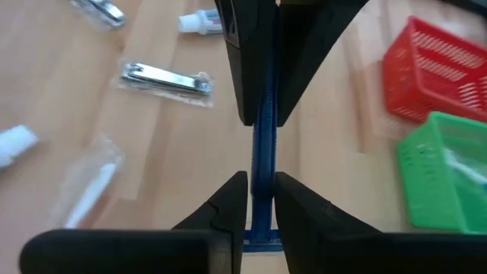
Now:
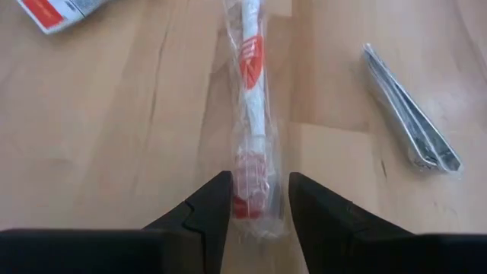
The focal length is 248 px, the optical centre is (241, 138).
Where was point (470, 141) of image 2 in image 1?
out of view
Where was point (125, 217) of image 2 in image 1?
out of view
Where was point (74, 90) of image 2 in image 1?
out of view
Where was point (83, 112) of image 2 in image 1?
out of view
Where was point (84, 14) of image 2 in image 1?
out of view
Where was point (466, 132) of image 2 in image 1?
out of view
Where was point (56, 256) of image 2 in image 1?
on the gripper
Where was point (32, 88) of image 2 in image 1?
out of view
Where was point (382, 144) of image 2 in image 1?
out of view
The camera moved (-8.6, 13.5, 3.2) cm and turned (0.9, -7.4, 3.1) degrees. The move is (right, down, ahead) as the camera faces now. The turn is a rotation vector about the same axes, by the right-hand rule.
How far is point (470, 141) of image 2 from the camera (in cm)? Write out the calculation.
Same point in image 1: out of view, so can't triangulate
Depth by eye: about 14.5 cm
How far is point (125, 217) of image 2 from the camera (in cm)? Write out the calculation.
Same point in image 1: out of view, so can't triangulate
Depth by eye: about 10.4 cm
